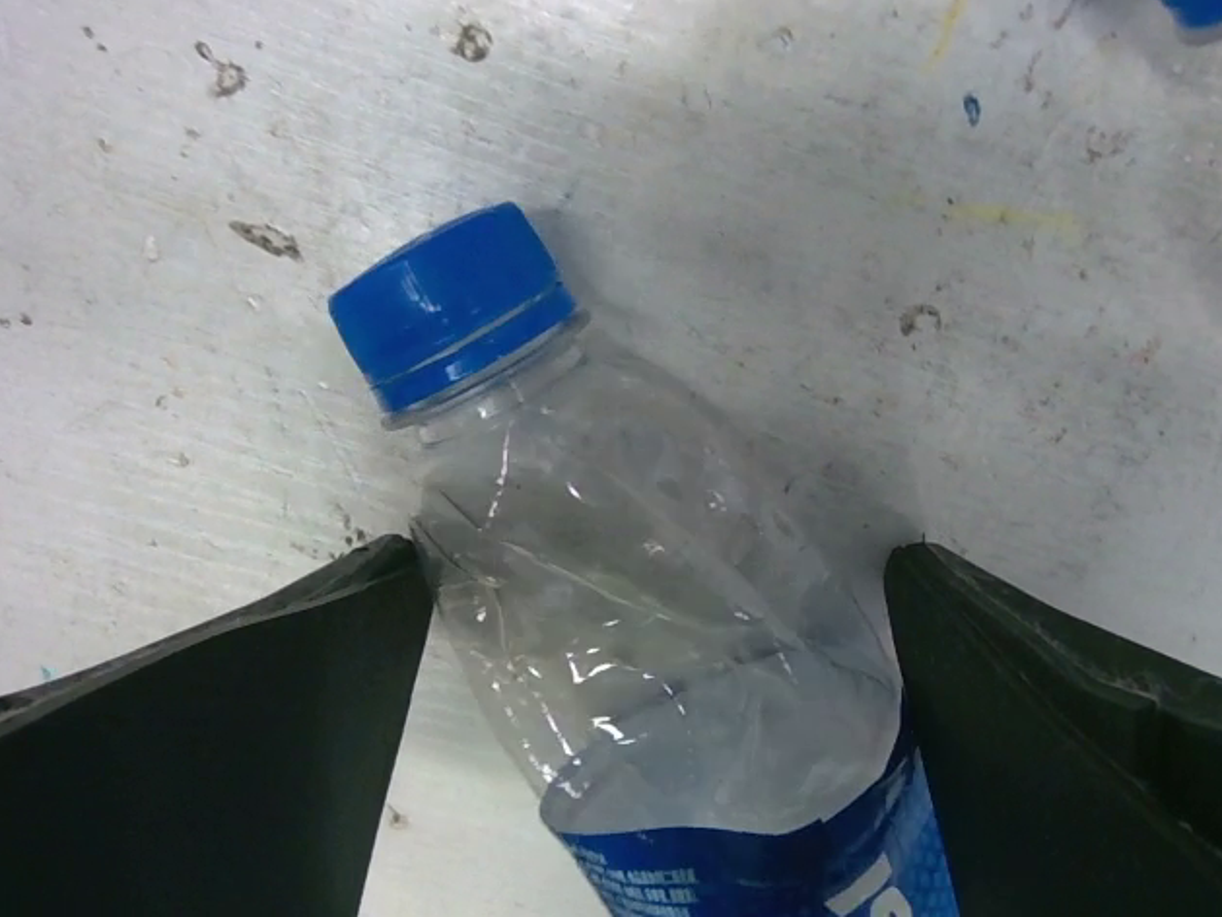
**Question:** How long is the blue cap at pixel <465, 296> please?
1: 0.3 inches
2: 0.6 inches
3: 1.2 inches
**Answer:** 3

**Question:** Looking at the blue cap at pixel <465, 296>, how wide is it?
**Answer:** 0.7 inches

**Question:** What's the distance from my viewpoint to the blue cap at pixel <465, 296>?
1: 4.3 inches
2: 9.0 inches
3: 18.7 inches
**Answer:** 1

